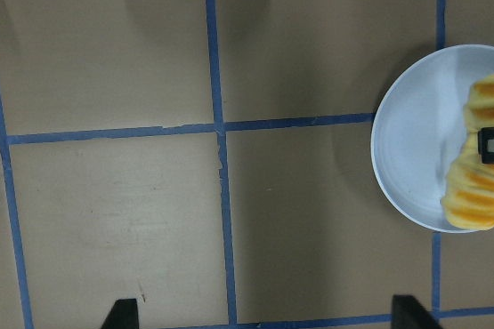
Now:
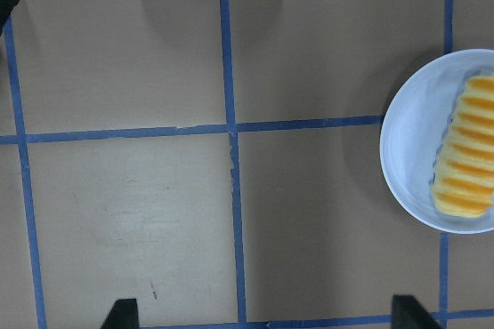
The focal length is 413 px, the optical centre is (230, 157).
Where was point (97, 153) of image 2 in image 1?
[81, 154]
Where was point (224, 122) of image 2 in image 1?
[212, 121]
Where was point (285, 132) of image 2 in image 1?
[274, 131]
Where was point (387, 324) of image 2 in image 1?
[382, 323]
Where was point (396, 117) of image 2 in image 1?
[388, 115]
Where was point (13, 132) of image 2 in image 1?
out of view
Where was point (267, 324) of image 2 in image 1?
[258, 325]
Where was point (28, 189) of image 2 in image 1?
[11, 192]
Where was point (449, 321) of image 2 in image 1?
[441, 320]
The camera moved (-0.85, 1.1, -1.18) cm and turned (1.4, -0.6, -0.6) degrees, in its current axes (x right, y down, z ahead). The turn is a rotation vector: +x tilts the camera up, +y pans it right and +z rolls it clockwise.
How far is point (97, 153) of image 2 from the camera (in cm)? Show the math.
Match in image 1: (81, 154)
Lens distortion: small
Without the rotation = (81, 154) rotated by (-1.4, 0.6, 0.6) degrees = (86, 163)
Shift in x = 86 − 97 = -11 px
Pixels from centre = 86 − 230 = -144 px
Depth = (focal length × move right − pixels from centre × move ahead) ÷ shift = (413 × (-0.85) − (-144) × (-1.18)) ÷ (-11) = (-351.05 − 169.92) ÷ (-11) = -520.97 ÷ (-11) = 47.4 cm
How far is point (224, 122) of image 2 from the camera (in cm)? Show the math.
Match in image 1: (212, 121)
Lens distortion: small
Without the rotation = (212, 121) rotated by (-1.4, 0.6, 0.6) degrees = (217, 131)
Shift in y = 131 − 122 = 9 px, too small to triangulate
Depth ≈ 46.7 cm
